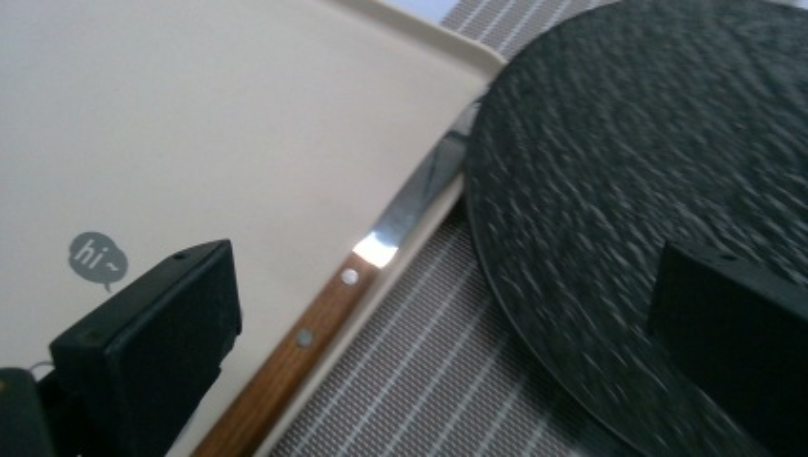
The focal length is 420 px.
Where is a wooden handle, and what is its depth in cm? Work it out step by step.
Pixel: (237, 435)
Endpoints: (272, 352), (304, 376)
Span in pixels = √((304 - 272)² + (376 - 352)²) = 40 px
Physical span ≈ 1.4 cm
Depth = focal length × physical span / span in pixels = 420 × 1.4 / 40 = 14.7 cm
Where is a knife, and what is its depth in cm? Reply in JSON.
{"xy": [284, 376], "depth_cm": 14.0}
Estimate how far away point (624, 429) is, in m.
0.12
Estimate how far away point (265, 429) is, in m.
0.14
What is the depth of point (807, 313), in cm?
6.1
